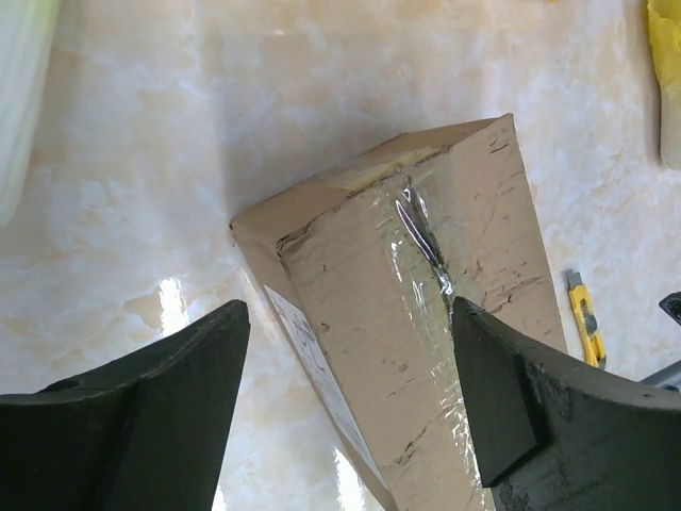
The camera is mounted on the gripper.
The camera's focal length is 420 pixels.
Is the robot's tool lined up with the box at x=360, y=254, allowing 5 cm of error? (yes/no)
yes
